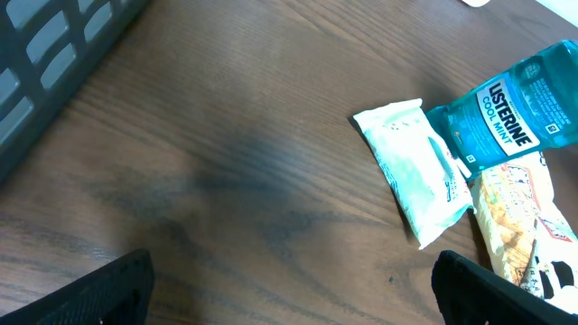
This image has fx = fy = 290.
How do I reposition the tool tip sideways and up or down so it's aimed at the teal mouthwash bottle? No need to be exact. right: 17 cm / up: 0 cm
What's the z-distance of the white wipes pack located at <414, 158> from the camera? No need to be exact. 24 cm
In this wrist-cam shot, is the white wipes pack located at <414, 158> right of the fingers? yes
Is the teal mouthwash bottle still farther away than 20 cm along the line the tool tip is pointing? no
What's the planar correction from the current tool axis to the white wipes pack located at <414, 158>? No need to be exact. right: 10 cm / down: 3 cm
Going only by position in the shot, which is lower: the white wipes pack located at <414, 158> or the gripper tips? the gripper tips
